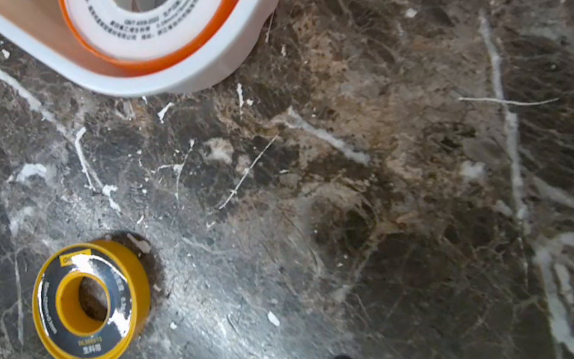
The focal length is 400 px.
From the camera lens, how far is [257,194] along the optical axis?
194 millimetres

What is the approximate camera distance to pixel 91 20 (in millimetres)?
140

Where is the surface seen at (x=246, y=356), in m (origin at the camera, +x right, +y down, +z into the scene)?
(-0.021, 0.077, 0.196)

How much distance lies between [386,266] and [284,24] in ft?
0.369

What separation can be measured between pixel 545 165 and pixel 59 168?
0.739 ft

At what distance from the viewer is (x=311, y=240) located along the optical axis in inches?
7.61

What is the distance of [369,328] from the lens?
7.61 inches

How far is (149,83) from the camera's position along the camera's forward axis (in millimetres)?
128

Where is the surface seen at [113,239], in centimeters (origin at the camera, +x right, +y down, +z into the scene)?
(-9.1, 2.9, 19.9)

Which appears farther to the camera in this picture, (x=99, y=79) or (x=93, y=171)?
(x=93, y=171)

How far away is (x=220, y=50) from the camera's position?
0.126 m

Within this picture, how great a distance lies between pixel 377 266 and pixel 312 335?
4.1cm

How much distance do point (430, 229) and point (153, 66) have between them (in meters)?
0.132

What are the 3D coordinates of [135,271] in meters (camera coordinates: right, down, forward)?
(-0.075, 0.041, 0.189)

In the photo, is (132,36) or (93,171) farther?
(93,171)

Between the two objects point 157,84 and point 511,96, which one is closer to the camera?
point 157,84

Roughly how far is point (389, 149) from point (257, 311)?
3.61 inches

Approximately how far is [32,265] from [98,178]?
61mm

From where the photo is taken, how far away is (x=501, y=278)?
190 millimetres

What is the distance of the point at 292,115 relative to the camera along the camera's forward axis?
192 mm

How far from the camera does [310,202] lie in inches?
7.59
